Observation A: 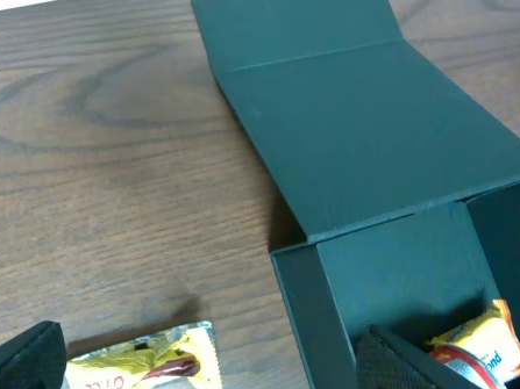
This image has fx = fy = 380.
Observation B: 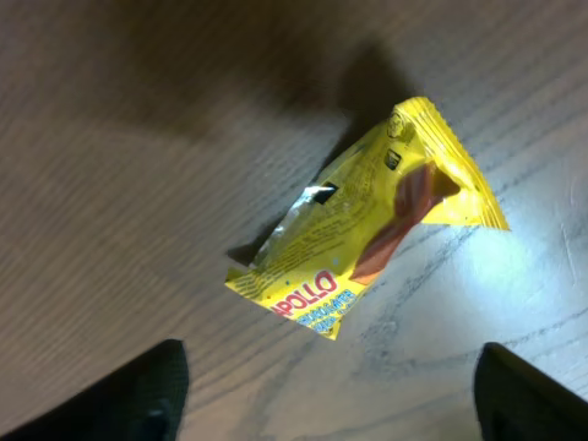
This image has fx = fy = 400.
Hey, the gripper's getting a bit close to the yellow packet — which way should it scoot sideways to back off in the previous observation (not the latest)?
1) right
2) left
1)
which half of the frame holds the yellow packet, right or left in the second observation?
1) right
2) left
1)
